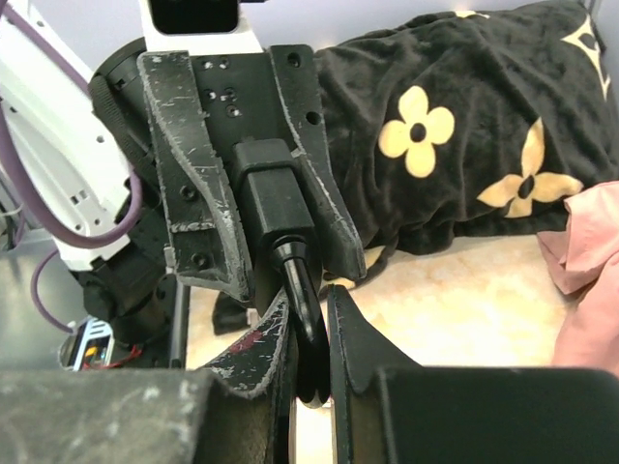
How much distance separates the camera from the spot at pixel column 121, row 39?
617 mm
Quick one: depth of the spot at pixel column 254, row 336?
96 mm
closer one? the spot at pixel column 318, row 309 / the spot at pixel column 21, row 61
the spot at pixel column 318, row 309
Is the distance from the camera to the spot at pixel column 38, row 431 smaller than the distance from the camera to the spot at pixel column 45, row 133? Reply YES or NO.
YES
Depth to the spot at pixel column 315, row 48, please.
675 mm
How much distance lies between the spot at pixel column 38, row 431 and the spot at pixel column 21, row 61, point to point?
359 mm
